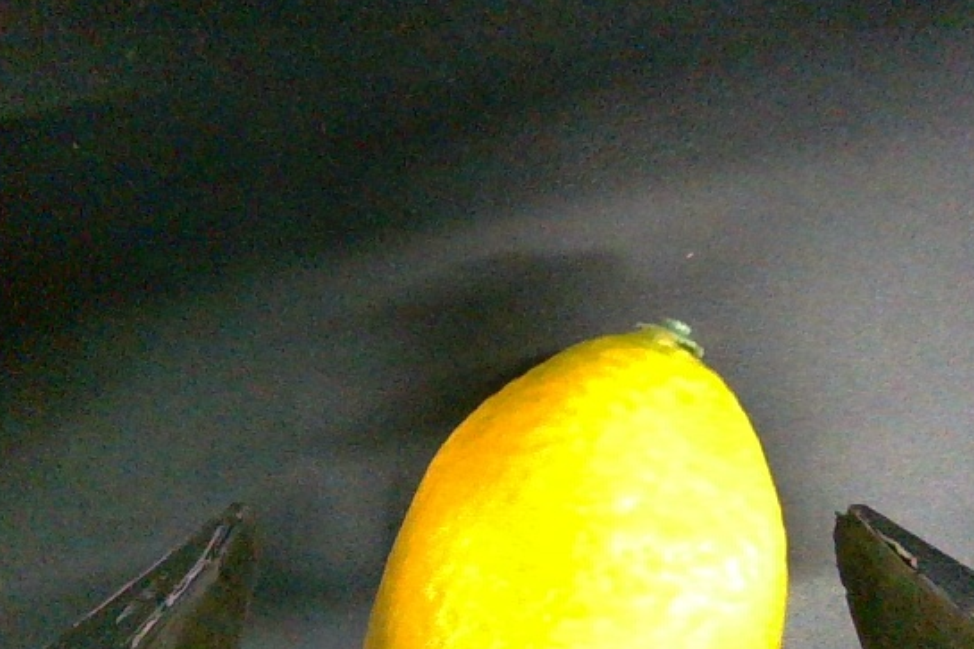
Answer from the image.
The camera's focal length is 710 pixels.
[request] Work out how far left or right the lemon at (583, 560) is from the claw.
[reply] Right: 0.003 m.
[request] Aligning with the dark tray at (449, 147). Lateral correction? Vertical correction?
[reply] Left: 0.014 m / up: 0.042 m.
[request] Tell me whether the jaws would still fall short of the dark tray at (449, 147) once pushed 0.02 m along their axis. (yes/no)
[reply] Yes.
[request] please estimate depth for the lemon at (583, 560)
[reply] 0.076 m.
